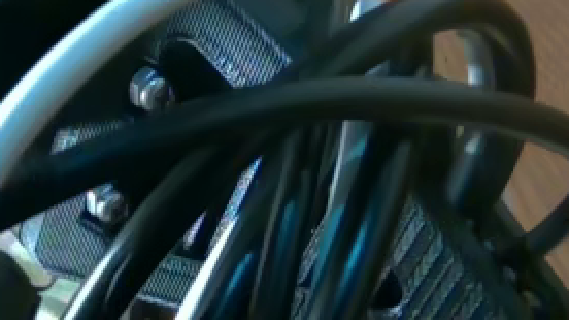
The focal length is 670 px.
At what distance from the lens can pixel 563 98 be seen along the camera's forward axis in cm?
32.1

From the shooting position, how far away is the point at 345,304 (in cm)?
8.1

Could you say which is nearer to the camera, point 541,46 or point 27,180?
point 27,180

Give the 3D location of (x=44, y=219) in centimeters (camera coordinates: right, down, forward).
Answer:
(-4.2, 1.1, 11.3)

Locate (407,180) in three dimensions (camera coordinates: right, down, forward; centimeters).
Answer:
(1.4, 0.3, 8.7)

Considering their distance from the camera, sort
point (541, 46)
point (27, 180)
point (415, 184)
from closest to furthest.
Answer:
point (27, 180), point (415, 184), point (541, 46)

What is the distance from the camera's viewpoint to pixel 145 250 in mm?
83

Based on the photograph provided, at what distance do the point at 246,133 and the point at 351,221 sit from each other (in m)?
0.017

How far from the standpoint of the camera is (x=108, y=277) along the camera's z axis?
0.082 m

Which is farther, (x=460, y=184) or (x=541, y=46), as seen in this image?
(x=541, y=46)

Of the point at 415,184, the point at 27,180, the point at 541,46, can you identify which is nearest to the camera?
the point at 27,180

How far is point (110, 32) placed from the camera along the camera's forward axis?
0.071 metres

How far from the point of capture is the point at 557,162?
0.998 feet

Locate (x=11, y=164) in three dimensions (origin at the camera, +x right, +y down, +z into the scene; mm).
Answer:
(-28, 0, 65)

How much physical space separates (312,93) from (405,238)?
2.6cm

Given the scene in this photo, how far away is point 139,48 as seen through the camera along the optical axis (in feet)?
0.329

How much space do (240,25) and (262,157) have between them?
24mm

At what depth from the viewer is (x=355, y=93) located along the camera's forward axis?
79mm

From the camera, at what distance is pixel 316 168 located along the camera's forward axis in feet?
0.284

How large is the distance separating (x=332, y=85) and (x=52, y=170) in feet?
0.108

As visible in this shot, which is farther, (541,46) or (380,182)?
(541,46)

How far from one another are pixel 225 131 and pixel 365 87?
0.054 feet

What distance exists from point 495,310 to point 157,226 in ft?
0.139
